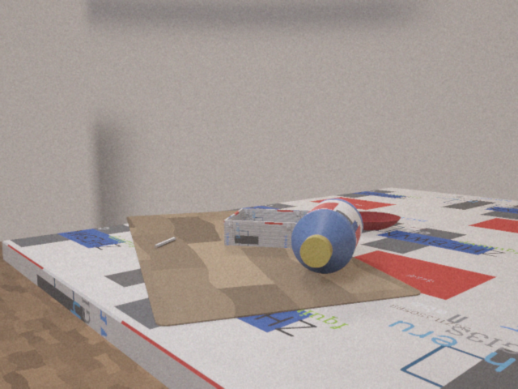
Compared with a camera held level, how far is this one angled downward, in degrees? 8°
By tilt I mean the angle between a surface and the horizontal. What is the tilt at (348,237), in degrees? 76°
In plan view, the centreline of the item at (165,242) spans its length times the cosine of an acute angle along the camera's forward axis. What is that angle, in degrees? 20°
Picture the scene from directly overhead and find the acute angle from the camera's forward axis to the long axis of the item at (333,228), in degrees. 17°
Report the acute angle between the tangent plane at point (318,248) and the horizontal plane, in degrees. 90°
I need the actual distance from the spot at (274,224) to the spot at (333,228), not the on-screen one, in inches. 5.8 inches
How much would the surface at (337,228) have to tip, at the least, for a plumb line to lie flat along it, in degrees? 36°
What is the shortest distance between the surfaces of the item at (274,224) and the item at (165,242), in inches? 2.8 inches
